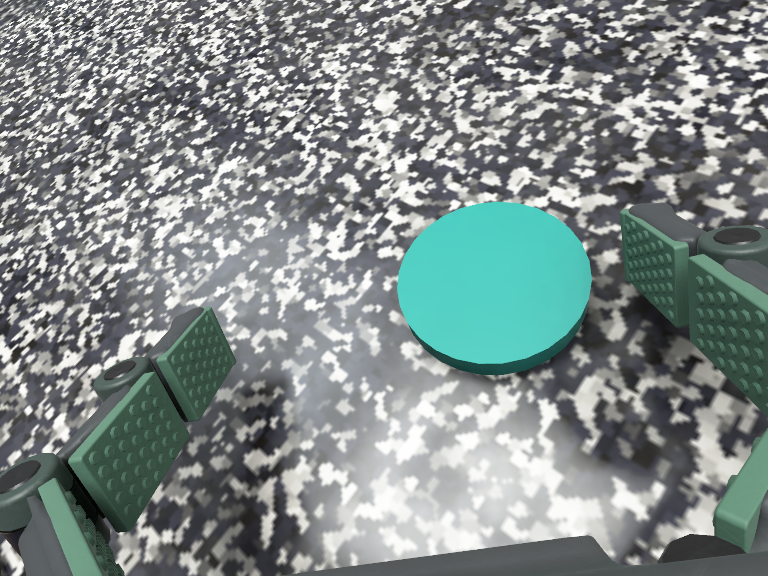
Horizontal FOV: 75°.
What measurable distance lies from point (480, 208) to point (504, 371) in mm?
66

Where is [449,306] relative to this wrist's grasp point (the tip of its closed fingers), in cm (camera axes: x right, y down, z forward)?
(1.4, 0.5, 0.6)

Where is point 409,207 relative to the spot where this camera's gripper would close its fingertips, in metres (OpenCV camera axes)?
(0.002, -0.037, 0.048)

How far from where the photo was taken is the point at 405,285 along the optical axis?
186mm

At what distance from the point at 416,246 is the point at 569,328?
0.065 m

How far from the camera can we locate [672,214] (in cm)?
14.1

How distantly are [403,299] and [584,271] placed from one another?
0.208 feet

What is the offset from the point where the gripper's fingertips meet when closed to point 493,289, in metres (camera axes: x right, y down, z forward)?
(0.030, -0.001, 0.005)

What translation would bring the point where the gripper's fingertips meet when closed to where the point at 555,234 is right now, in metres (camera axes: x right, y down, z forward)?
(0.053, -0.021, 0.010)

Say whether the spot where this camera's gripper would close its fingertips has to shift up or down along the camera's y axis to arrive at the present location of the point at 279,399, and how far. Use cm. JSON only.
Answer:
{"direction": "down", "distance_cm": 4.0}

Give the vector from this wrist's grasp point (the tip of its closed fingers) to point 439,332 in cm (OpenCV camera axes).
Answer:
(1.0, 1.4, 0.2)

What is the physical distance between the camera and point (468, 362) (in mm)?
165

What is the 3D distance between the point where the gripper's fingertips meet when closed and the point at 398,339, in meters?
0.024

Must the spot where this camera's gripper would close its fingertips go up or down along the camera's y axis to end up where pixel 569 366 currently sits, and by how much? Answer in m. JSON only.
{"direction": "down", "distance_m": 0.024}

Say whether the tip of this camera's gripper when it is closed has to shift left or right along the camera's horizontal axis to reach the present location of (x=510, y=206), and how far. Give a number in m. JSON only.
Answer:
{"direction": "right", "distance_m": 0.040}

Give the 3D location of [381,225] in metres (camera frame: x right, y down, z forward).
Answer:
(-0.001, -0.027, 0.217)

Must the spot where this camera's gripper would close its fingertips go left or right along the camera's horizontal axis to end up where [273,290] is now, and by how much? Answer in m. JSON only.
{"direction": "left", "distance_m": 0.056}

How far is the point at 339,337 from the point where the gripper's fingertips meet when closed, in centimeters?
3.9

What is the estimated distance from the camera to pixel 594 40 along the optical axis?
0.243 meters

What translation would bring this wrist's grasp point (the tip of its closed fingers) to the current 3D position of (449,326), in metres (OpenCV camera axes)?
(0.014, 0.012, 0.002)
